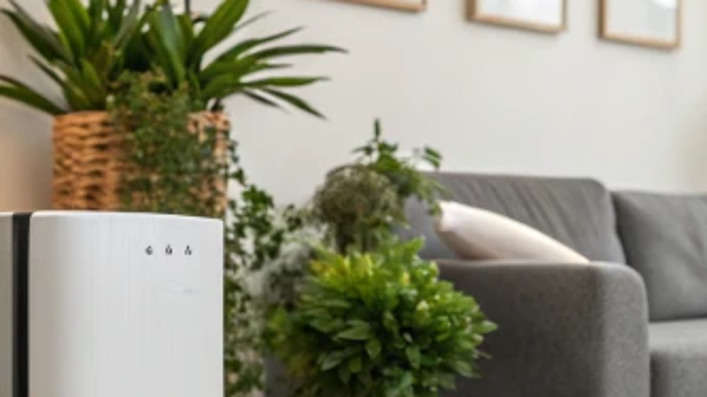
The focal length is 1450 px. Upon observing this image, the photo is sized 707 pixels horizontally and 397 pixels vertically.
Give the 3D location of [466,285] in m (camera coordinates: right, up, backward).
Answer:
(0.24, -0.18, -3.05)

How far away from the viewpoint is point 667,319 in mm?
4065

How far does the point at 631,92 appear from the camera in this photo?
4.99m

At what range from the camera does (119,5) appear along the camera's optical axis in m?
3.07

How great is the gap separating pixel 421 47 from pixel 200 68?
1169 mm

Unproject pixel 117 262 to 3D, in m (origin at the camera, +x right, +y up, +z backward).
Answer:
(-0.32, -0.09, -1.95)

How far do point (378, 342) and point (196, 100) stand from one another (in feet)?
2.29

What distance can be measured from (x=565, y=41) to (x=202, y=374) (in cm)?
293

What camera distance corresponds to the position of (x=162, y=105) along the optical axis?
2893mm

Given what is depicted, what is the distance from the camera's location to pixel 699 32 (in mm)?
5318

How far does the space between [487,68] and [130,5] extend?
1.41 metres

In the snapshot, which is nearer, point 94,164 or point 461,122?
point 94,164

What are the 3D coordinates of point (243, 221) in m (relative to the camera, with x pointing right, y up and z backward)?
(-0.25, -0.05, -3.29)

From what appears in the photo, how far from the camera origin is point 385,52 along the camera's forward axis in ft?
13.5

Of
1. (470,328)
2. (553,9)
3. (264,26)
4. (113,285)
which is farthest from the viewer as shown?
(553,9)

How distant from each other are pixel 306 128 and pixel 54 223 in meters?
1.96

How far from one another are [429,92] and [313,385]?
1.66 metres

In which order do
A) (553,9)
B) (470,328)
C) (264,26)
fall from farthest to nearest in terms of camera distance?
(553,9), (264,26), (470,328)

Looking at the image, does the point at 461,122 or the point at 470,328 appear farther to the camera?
the point at 461,122

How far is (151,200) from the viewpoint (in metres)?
2.87

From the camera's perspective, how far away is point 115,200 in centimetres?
295

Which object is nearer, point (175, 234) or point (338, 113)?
point (175, 234)

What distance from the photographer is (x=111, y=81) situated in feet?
9.97
